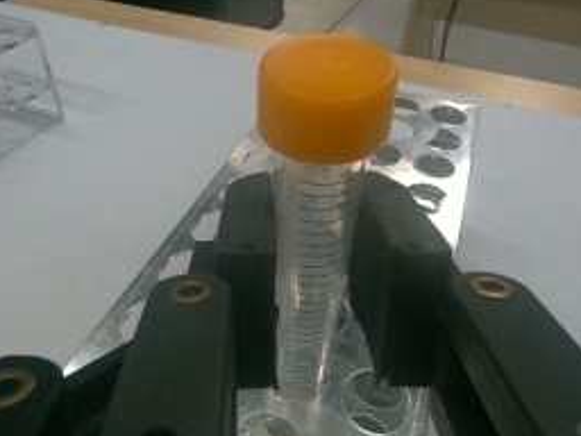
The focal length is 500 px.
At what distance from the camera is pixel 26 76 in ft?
1.152

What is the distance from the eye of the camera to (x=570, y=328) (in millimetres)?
247

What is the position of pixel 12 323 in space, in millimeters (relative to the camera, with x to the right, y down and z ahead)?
(-136, 51, 235)

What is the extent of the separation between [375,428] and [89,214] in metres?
0.226

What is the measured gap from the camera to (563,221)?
306mm

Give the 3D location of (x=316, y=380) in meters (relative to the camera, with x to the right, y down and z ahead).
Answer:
(0.007, 0.043, 0.130)

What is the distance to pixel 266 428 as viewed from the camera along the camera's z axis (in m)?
0.129

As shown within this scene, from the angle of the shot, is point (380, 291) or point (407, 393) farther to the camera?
point (407, 393)

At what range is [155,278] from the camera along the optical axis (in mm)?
165

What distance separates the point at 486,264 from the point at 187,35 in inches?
16.37

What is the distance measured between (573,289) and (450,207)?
11.9 cm

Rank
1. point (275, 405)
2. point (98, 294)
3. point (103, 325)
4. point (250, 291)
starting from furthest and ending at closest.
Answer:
point (98, 294) > point (103, 325) > point (275, 405) > point (250, 291)

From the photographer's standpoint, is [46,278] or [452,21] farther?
[452,21]

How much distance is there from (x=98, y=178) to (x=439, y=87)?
12.43 inches

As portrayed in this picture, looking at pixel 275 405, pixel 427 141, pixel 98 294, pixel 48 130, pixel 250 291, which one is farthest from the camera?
pixel 48 130

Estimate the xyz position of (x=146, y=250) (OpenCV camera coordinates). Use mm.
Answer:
(-81, 18, 275)

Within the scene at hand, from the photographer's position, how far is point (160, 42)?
0.478 metres

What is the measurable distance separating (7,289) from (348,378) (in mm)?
197

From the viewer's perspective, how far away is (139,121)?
37.3 cm

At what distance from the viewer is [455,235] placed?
185mm

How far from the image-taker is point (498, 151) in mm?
358

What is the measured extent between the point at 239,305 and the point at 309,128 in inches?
1.16
